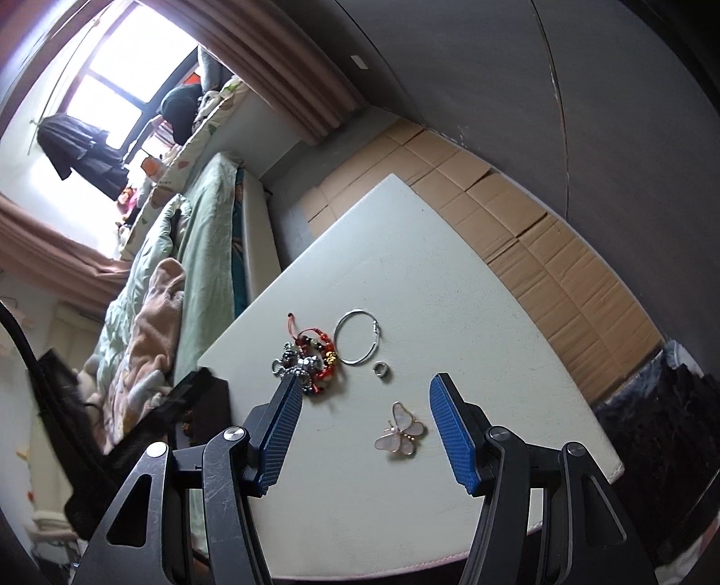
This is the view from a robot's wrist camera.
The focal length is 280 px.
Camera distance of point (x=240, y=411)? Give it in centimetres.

Point (x=240, y=411) appears at a camera distance of 31.5 cm.

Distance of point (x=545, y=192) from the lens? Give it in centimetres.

The camera is separated from point (x=545, y=192) by 57.1 cm.

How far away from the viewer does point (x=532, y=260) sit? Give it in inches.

Point (x=532, y=260) sits 23.4 in from the camera.

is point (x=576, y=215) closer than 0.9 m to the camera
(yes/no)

Yes

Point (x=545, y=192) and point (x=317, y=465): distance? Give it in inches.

From point (x=545, y=192) to point (x=317, y=465) it is 30.5 in.

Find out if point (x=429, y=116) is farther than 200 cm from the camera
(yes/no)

No

